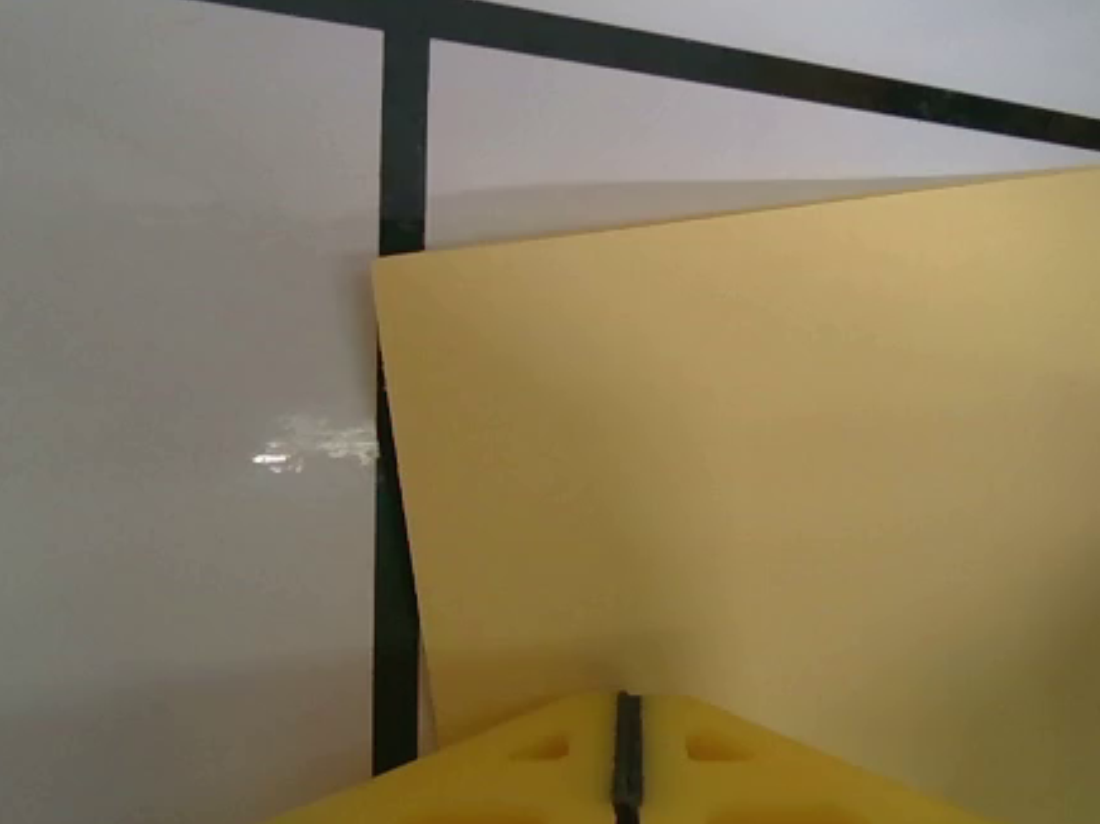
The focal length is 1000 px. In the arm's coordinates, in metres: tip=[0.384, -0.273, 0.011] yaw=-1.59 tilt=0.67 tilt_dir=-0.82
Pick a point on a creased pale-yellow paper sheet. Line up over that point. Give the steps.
Creased pale-yellow paper sheet: pixel (790, 466)
Going straight down, the gripper lands at: (618, 733)
Gap right in the image ≈ 0.020 m
Gap up in the image ≈ 0.024 m
Image right, in the arm's axes = (cos(yaw), sin(yaw)) = (cos(-1.59), sin(-1.59)) = (-0.019, -1.000)
Image up, in the arm's axes = (-sin(yaw), cos(yaw)) = (1.000, -0.019)
Move = gap right × image right + gap up × image up = 0.020 × (-0.019, -1.000) + 0.024 × (1.000, -0.019) = (0.024, -0.020) m
Target = tip + move = (0.384, -0.273) + (0.024, -0.020) = (0.408, -0.293) m
Length of the move = √(0.024² + (-0.020)²) = 0.031 m
Lined up before moving (within 0.02 m)? 0.031 ≥ 0.02, so no
